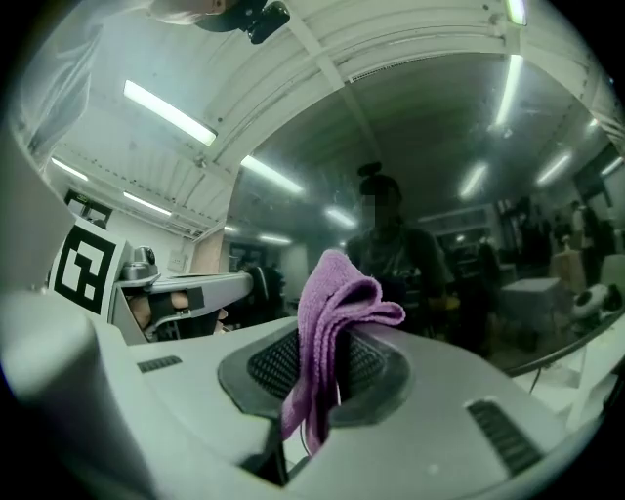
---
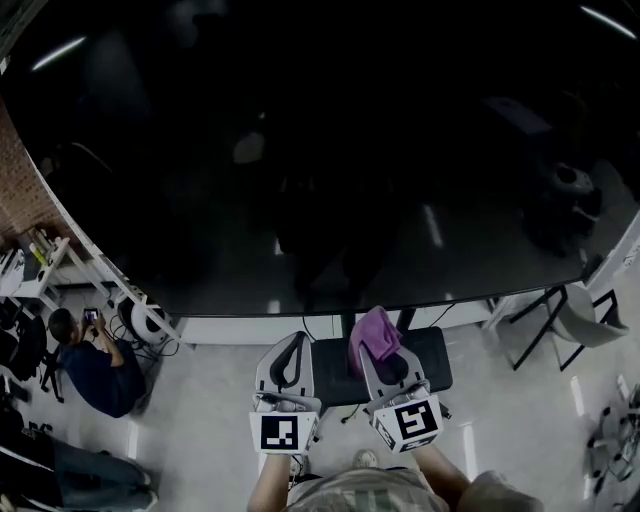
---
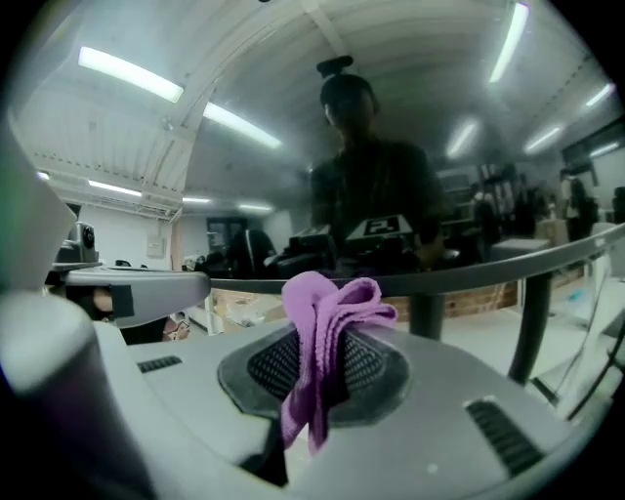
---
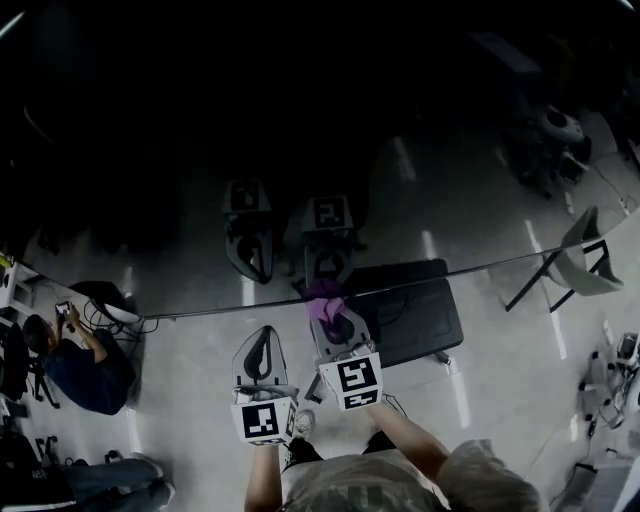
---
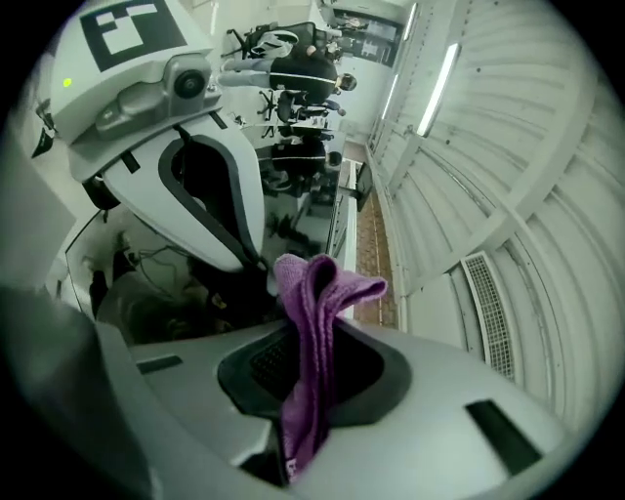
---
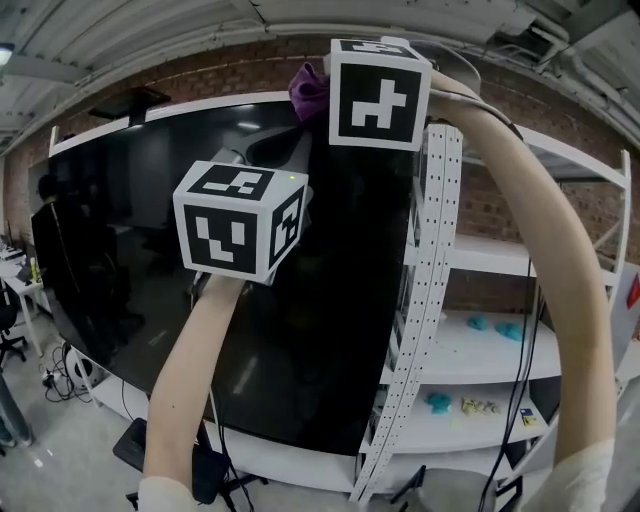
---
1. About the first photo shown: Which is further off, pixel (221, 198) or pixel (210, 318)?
pixel (221, 198)
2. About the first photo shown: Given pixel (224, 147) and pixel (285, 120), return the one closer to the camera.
pixel (285, 120)
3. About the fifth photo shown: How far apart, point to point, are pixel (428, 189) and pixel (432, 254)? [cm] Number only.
84
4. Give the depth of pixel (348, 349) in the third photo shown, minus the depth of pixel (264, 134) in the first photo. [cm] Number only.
-133
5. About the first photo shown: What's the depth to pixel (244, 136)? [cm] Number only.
142
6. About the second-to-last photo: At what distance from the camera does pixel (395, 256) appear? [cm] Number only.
139
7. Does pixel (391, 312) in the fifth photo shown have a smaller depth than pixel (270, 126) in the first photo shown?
Yes
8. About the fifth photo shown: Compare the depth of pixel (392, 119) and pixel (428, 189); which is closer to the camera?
pixel (428, 189)
